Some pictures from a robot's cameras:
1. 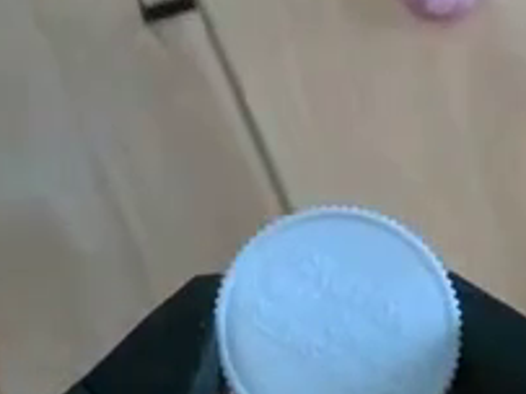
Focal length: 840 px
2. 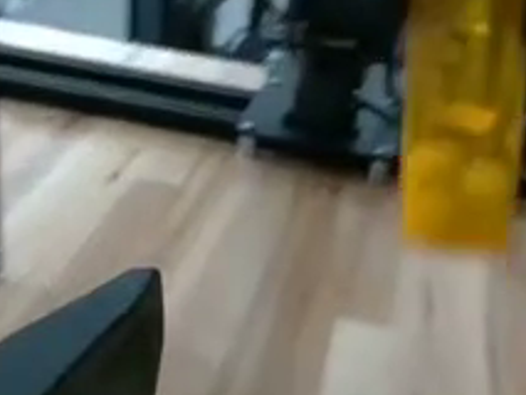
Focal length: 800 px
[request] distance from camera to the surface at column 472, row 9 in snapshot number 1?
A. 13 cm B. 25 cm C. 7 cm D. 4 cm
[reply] B.
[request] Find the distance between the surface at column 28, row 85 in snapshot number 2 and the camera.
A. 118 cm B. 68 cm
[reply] B.
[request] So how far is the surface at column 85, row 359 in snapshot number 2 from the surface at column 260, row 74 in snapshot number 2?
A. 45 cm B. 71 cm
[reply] B.
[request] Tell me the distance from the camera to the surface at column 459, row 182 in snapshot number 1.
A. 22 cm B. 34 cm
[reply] A.
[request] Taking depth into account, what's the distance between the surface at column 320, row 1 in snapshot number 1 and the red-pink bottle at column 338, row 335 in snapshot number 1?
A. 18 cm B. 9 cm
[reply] A.
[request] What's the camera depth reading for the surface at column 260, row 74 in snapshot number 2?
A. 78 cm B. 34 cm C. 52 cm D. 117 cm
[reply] A.
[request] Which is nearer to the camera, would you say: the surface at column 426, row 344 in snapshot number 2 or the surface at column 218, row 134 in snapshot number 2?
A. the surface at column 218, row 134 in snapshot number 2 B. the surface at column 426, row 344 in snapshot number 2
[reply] B.
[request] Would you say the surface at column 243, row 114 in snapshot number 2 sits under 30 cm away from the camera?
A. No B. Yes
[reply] A.
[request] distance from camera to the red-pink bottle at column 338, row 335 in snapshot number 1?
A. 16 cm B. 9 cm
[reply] B.
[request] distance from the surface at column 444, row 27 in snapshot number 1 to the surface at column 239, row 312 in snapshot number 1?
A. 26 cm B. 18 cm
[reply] B.
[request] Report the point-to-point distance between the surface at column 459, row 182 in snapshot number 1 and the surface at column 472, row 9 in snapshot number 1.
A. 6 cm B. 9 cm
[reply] A.
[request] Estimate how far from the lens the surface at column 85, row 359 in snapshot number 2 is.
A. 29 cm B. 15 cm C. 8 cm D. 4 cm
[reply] C.
